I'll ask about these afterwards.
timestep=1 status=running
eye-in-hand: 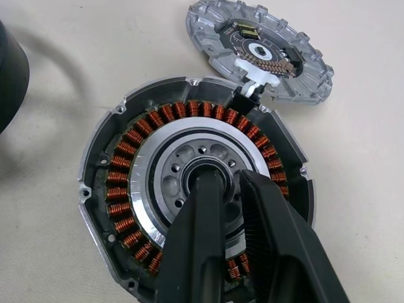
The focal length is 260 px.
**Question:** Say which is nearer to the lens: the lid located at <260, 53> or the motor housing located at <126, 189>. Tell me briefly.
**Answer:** The motor housing, I think.

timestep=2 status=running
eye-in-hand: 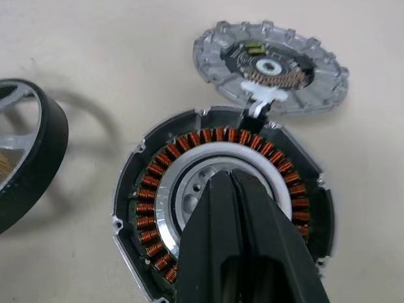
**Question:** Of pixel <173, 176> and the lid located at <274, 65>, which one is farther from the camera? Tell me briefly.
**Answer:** the lid located at <274, 65>

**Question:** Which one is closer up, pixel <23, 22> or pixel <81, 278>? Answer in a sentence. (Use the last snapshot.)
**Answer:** The nearer one is pixel <81, 278>.

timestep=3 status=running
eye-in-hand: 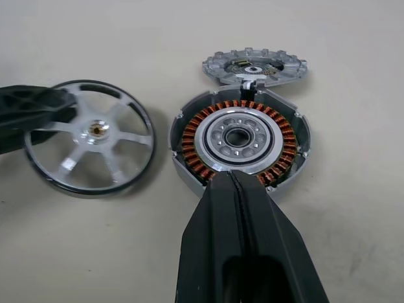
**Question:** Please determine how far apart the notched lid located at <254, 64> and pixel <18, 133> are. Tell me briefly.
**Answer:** Approximately 190 mm.

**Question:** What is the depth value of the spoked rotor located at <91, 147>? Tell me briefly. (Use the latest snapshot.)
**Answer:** 169 mm, roughly.

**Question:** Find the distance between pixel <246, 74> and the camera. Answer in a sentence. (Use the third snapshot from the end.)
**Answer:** That's 119 mm.

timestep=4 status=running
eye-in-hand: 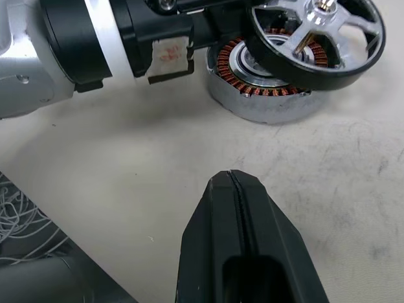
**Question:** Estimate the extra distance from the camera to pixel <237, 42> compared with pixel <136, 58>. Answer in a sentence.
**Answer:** It's 56 mm deeper.

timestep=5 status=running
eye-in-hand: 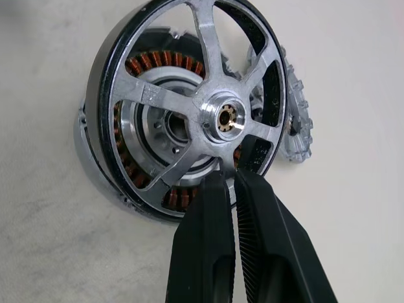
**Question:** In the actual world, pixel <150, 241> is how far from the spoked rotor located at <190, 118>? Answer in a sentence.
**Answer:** I'd say 76 mm.

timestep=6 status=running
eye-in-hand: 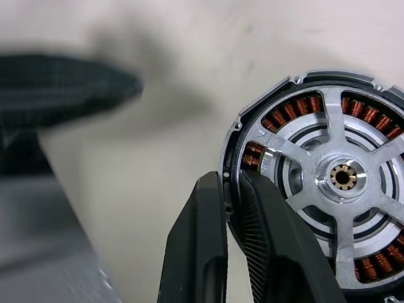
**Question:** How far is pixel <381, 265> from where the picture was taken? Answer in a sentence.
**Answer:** I'd say 83 mm.

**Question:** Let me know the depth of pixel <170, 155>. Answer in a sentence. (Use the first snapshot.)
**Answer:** I'd say 102 mm.

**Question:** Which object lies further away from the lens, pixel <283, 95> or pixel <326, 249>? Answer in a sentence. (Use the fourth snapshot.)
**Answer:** Pixel <283, 95>, it's more distant.

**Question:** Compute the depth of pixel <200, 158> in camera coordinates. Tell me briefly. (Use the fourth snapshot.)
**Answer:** Around 162 mm.

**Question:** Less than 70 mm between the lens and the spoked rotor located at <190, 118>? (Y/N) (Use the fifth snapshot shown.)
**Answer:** N

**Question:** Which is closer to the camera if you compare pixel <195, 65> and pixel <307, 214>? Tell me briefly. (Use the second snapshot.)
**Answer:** Pixel <307, 214>.

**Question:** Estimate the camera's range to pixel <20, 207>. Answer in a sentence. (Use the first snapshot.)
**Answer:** That's 101 mm.

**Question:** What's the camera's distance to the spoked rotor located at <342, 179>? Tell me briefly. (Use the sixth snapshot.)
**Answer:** About 87 mm from the camera.

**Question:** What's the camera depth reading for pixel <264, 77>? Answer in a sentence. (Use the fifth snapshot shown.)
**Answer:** That's 115 mm.

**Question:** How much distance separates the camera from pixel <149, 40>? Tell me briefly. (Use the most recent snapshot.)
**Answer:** About 164 mm.

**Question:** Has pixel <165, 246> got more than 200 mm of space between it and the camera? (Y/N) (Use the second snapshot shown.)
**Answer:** N

